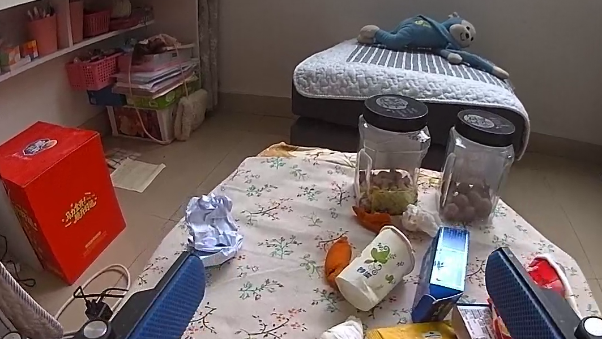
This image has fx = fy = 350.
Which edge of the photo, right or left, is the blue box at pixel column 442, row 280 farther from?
left

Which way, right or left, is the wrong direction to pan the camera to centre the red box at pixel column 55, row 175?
right

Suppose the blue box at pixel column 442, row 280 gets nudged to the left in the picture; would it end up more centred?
yes

